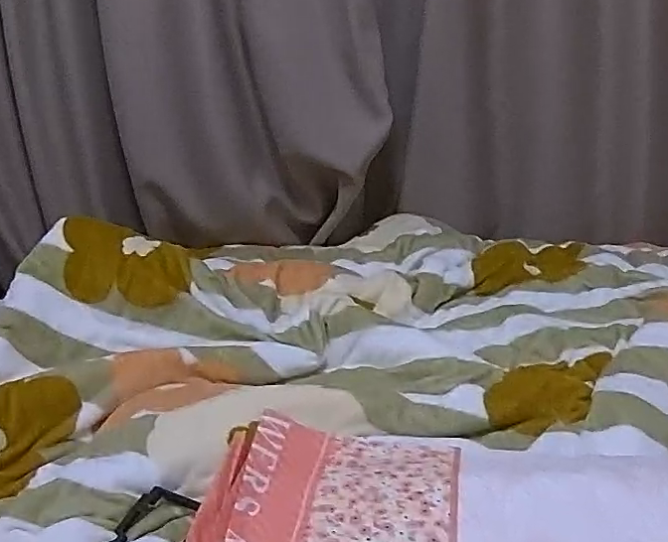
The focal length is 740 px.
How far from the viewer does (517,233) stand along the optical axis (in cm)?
167.6

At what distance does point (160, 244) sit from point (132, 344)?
0.22m

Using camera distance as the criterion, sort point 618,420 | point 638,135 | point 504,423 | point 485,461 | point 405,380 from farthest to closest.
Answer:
point 638,135
point 405,380
point 504,423
point 618,420
point 485,461

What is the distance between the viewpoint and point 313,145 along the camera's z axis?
4.958 feet

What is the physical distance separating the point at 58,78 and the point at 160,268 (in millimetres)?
660

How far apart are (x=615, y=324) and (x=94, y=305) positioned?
2.854 ft

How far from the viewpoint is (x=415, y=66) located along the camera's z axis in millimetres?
1535

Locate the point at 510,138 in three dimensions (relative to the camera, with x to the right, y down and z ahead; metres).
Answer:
(0.374, -0.302, 1.599)

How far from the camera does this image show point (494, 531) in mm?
487

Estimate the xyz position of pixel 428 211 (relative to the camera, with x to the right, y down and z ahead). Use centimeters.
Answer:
(20.8, -13.4, 166.4)

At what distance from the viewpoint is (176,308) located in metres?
1.20

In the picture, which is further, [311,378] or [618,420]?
[311,378]

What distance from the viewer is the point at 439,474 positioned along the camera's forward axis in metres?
0.56

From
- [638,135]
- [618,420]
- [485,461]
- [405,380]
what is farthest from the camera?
[638,135]

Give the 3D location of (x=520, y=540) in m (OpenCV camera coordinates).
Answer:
(0.126, 0.184, 0.474)

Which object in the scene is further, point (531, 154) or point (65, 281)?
point (531, 154)

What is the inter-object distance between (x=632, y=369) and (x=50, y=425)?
83.9 centimetres

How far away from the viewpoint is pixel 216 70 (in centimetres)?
150.1

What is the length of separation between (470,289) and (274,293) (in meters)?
0.35

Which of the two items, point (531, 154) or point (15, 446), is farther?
point (531, 154)

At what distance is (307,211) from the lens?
163.9 cm

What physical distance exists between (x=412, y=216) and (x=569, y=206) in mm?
359

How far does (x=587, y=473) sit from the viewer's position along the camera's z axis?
53.8cm
